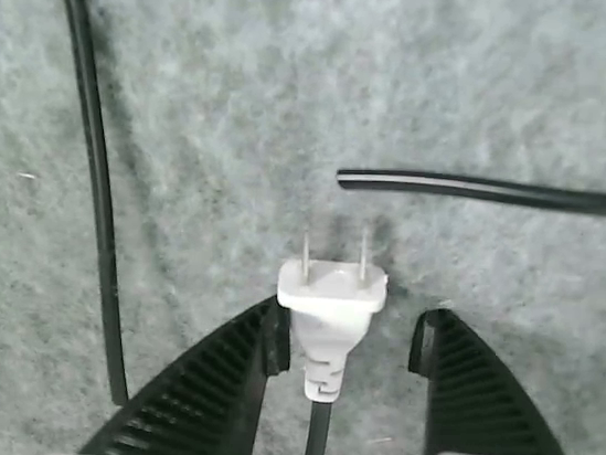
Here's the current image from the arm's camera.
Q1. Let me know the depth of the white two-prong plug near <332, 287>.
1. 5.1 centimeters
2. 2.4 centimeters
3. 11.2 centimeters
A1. 3.

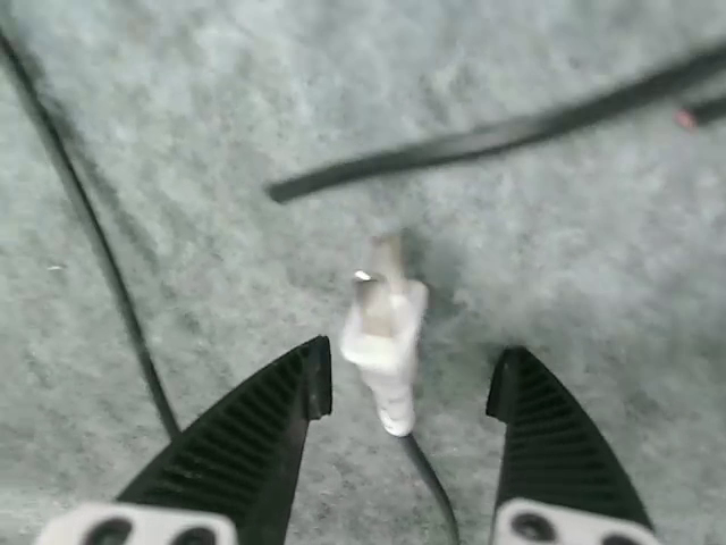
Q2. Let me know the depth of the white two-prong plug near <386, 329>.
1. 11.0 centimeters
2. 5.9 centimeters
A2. 1.

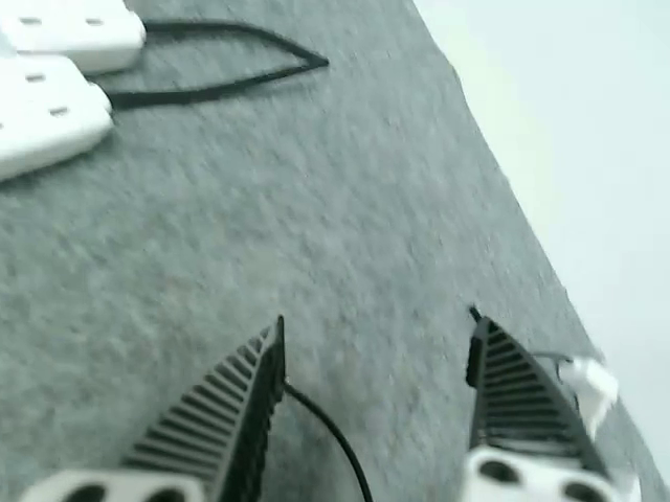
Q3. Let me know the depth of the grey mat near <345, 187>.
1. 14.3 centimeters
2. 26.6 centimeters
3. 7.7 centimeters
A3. 2.

